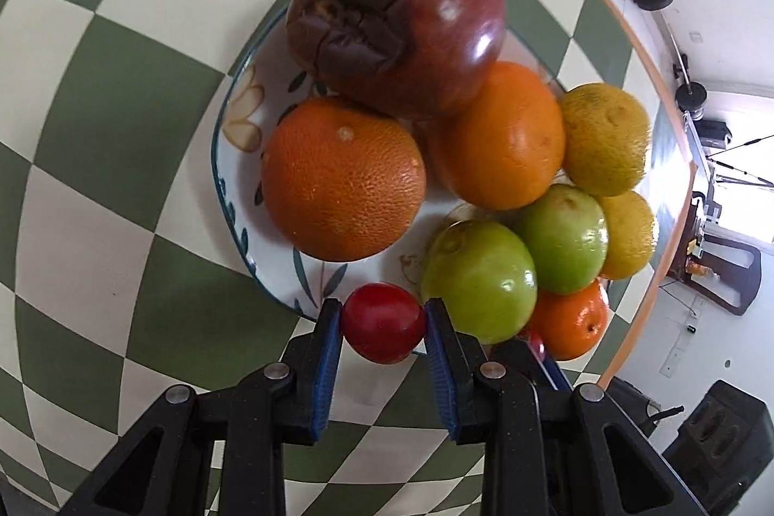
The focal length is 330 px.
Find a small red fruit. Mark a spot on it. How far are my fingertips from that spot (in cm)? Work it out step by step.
Where the fingertips would meet: pixel (379, 306), depth ≈ 13.1 cm
Small red fruit: pixel (383, 322), depth ≈ 11.0 cm
Ahead = object depth - fingertip depth = 11.0 - 13.1 = -2.1 cm
Right of the fingertips ≈ 0.1 cm
Down from the fingertips ≈ 0.0 cm
Total distance = √(ahead² + right² + down²) = √((-2.1)² + 0.1² + 0.0²) = 2.1 cm
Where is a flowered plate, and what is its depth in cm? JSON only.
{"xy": [239, 122], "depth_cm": 10.3}
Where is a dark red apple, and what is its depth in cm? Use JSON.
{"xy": [405, 20], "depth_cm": 6.7}
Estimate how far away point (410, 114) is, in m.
0.09
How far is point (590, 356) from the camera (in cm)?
29.2
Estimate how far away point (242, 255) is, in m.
0.11
